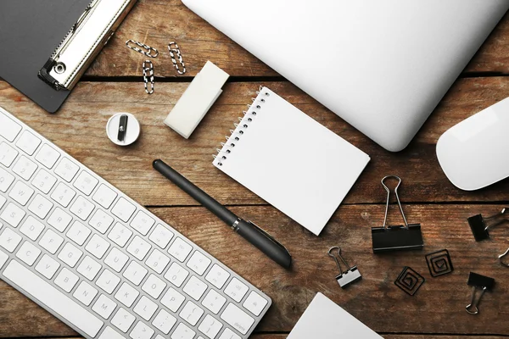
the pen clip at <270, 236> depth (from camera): 668 mm
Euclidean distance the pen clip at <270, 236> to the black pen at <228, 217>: 38 mm
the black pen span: 139 mm
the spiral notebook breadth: 76 mm
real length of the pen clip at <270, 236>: 46 mm
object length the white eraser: 63 mm
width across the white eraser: 24 mm
